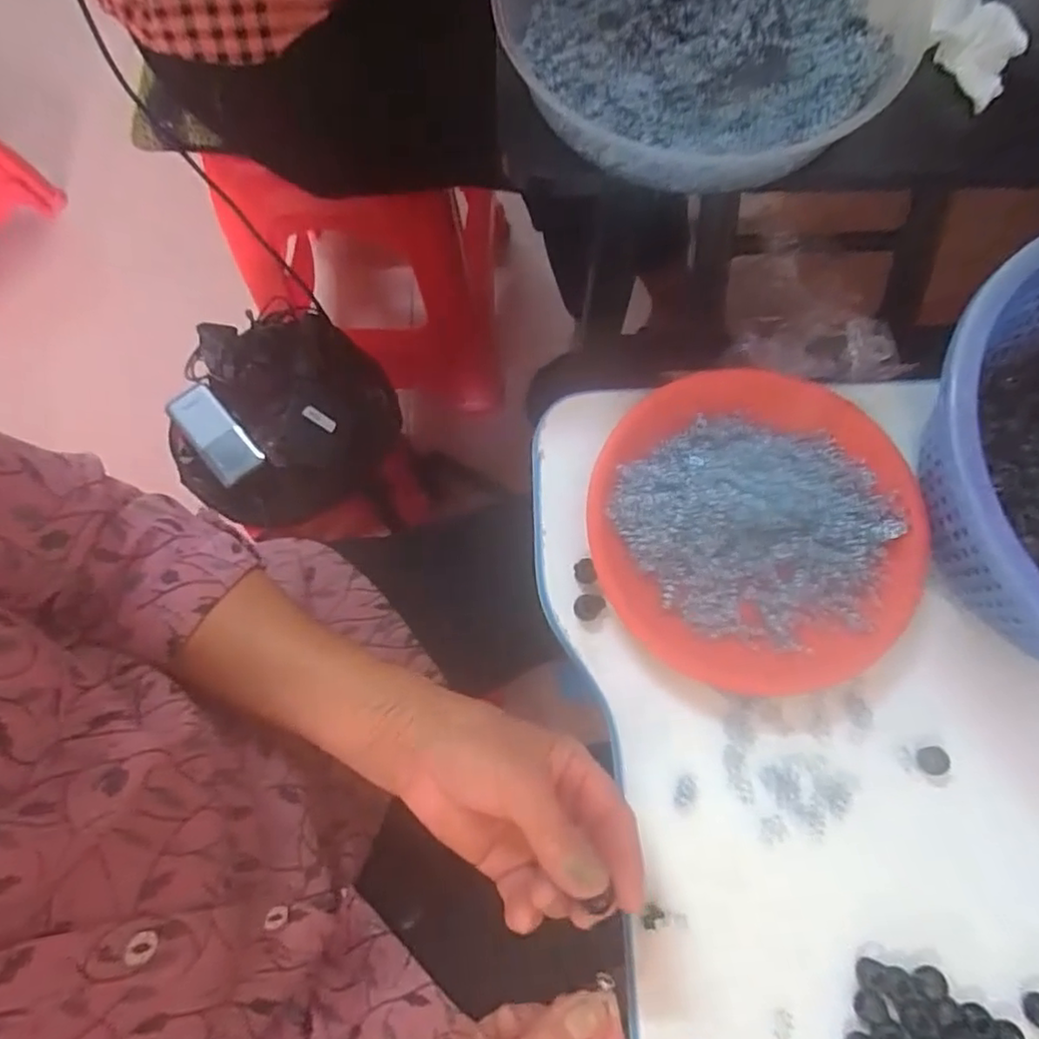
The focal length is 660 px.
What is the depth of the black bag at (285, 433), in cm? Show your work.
Edge pixels: (170, 419), (402, 419)
Real size ≈ 26.9 cm
Size in pixels = 402 - 170 = 232 px
Depth = focal length * real size / size in pixels = 660 * 26.9 / 232 = 76.5 cm
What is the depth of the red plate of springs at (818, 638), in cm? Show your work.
Edge pixels: (585, 530), (929, 530)
Real size ≈ 20.7 cm
Size in pixels = 929 - 585 = 344 px
Depth = focal length * real size / size in pixels = 660 * 20.7 / 344 = 39.7 cm
